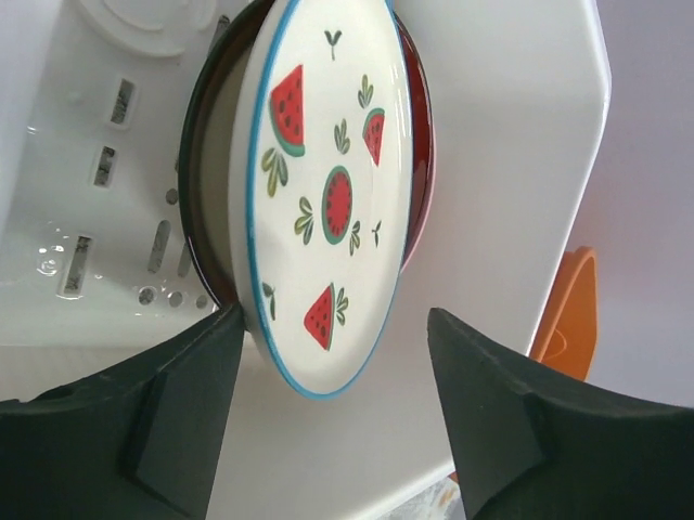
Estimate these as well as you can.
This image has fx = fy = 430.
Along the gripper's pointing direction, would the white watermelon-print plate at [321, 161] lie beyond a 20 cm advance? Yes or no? no
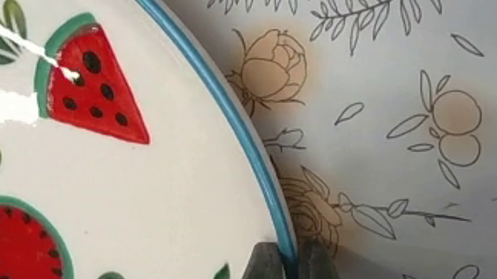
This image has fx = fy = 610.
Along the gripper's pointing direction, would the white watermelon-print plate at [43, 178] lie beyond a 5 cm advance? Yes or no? no
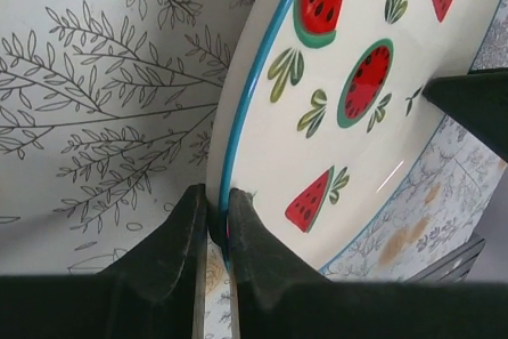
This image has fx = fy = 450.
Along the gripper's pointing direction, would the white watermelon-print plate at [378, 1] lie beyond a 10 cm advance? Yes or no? no
